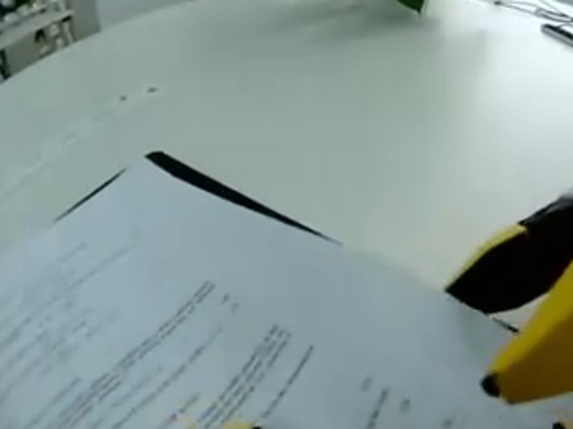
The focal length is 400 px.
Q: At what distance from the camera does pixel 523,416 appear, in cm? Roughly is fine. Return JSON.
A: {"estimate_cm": 10}
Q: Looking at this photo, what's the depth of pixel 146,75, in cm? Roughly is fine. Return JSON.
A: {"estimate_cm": 45}
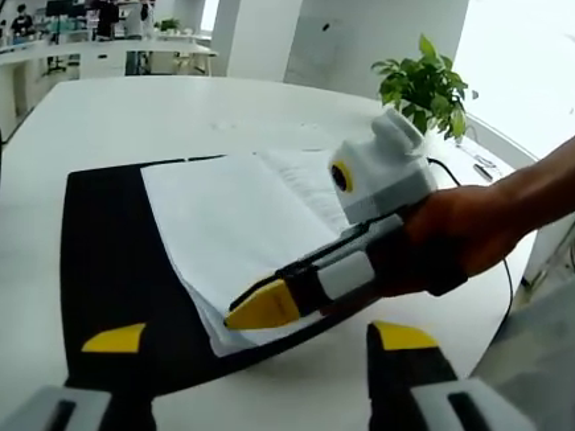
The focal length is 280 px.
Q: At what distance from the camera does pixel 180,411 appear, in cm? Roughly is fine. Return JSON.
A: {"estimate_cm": 14}
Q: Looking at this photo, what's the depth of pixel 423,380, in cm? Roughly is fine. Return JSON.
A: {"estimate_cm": 7}
